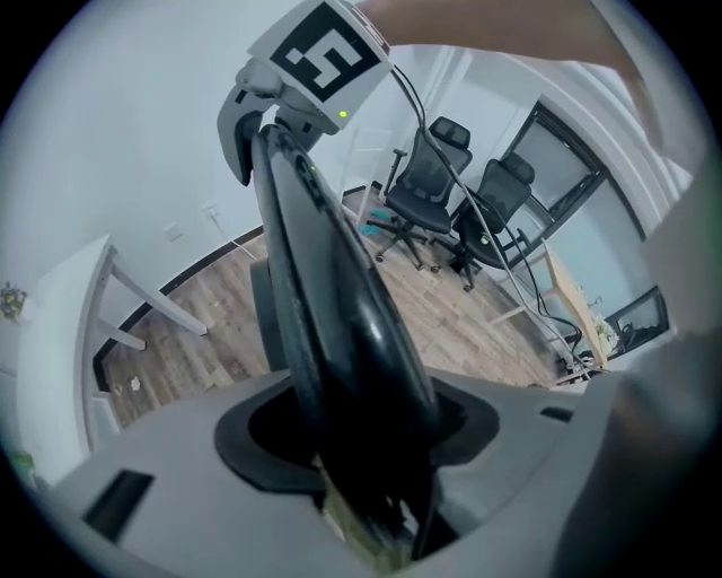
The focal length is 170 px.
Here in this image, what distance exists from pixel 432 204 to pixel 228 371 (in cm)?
183.9

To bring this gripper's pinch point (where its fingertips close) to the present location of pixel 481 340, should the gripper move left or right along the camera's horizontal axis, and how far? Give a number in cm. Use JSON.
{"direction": "right", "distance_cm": 108.7}

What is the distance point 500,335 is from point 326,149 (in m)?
2.342

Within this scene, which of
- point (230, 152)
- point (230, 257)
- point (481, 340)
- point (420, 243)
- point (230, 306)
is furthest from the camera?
point (420, 243)

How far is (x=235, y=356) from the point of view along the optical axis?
78.8 cm

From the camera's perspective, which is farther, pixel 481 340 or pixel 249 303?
pixel 481 340

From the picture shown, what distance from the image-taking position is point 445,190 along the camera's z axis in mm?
1288

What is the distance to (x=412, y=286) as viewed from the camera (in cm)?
139.3

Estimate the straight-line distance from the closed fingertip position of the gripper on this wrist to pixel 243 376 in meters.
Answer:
0.996

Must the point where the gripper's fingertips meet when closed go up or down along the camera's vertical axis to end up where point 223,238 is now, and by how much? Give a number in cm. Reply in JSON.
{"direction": "up", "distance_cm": 39.0}

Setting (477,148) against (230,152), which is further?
(477,148)

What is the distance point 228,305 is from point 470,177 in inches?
93.44

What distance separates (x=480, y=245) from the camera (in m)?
1.219

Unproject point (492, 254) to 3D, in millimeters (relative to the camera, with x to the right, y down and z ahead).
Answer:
(1142, -272, 1220)

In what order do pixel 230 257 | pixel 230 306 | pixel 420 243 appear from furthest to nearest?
pixel 420 243 > pixel 230 257 > pixel 230 306

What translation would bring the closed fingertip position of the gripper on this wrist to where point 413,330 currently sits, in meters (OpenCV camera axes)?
(0.391, 0.267, 1.074)

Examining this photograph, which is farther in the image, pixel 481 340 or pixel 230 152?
pixel 481 340

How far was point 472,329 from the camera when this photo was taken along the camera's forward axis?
1.327 meters

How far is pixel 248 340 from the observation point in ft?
2.806

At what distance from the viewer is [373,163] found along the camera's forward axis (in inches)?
42.54

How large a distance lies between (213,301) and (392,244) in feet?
4.654

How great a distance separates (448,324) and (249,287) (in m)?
1.518

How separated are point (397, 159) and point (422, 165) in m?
0.390

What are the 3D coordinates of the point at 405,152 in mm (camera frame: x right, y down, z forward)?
(319, -910, 961)

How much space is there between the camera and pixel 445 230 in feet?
3.530

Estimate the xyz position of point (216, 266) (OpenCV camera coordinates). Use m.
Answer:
(-1.025, -0.140, 1.008)

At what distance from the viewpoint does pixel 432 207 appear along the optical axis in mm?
1236
